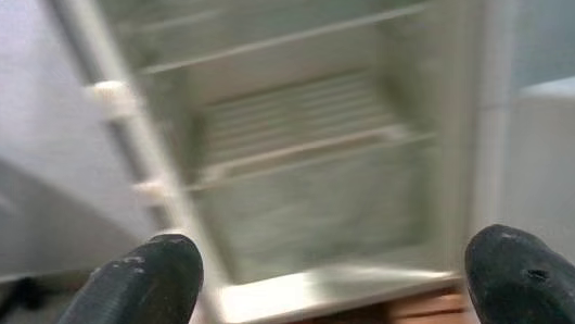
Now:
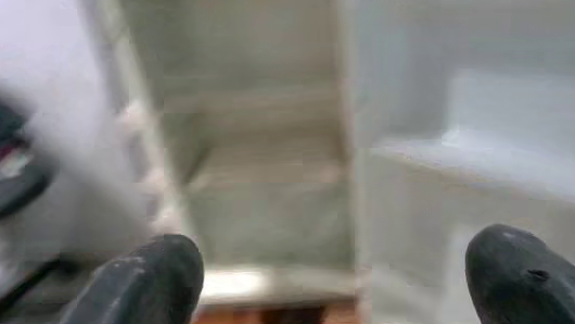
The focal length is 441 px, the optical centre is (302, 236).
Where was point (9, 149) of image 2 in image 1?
out of view
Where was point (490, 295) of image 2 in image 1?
on the gripper
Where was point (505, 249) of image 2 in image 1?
on the gripper
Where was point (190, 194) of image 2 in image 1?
[201, 190]
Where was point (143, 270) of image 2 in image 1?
on the gripper
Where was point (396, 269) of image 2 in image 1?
hidden
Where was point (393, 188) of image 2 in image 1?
[555, 153]
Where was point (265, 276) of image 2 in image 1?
[311, 278]
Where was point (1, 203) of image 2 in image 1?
out of view
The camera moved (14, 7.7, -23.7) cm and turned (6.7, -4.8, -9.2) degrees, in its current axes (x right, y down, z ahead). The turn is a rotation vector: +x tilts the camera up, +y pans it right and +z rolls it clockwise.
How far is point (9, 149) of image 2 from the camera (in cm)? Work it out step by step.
In image 1: out of view, so can't triangulate
Estimated depth ≈ 106.6 cm
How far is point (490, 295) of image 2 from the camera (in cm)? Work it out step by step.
In image 1: it moves with the camera, so can't triangulate
Estimated depth ≈ 8.8 cm
